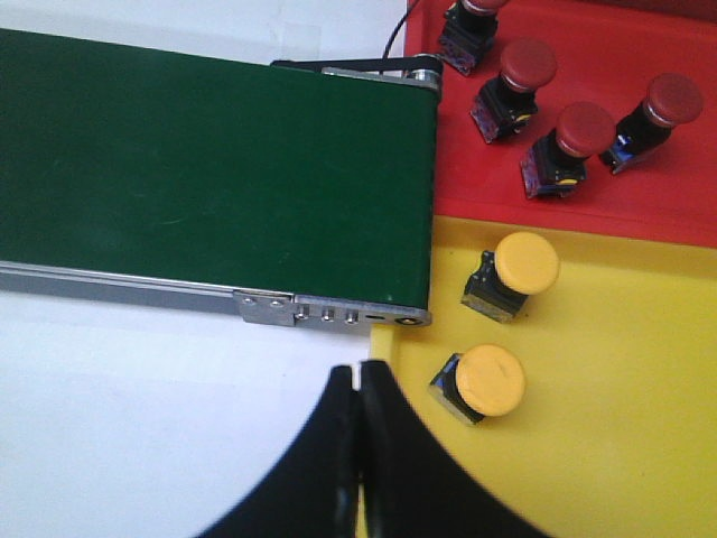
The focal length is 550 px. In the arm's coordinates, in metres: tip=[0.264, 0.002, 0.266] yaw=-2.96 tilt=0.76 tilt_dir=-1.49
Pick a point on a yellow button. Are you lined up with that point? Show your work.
Yellow button: at (489, 374)
Going straight down, the gripper lands at: (331, 461)
Gap right in the image ≈ 0.083 m
Gap up in the image ≈ 0.040 m
Image right, in the arm's axes = (cos(yaw), sin(yaw)) = (cos(-2.96), sin(-2.96)) = (-0.984, -0.181)
Image up, in the arm's axes = (-sin(yaw), cos(yaw)) = (0.181, -0.984)
Move = gap right × image right + gap up × image up = 0.083 × (-0.984, -0.181) + 0.040 × (0.181, -0.984) = (-0.074, -0.054) m
Goal = tip + move = (0.264, 0.002) + (-0.074, -0.054) = (0.190, -0.052) m
Distance to move = √((-0.074)² + (-0.054)²) = 0.092 m
Lined up (within 0.02 m)? 0.092 ≥ 0.02, so no
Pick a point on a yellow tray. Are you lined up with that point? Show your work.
Yellow tray: at (603, 453)
Going straight down, the gripper lands at: (331, 461)
Gap right in the image ≈ 0.176 m
Gap up in the image ≈ 0.004 m
Image right, in the arm's axes = (cos(yaw), sin(yaw)) = (cos(-2.96), sin(-2.96)) = (-0.984, -0.181)
Image up, in the arm's axes = (-sin(yaw), cos(yaw)) = (0.181, -0.984)
Move = gap right × image right + gap up × image up = 0.176 × (-0.984, -0.181) + 0.004 × (0.181, -0.984) = (-0.172, -0.036) m
Goal = tip + move = (0.264, 0.002) + (-0.172, -0.036) = (0.092, -0.034) m
Distance to move = √((-0.172)² + (-0.036)²) = 0.176 m
Lined up (within 0.02 m)? 0.176 ≥ 0.02, so no
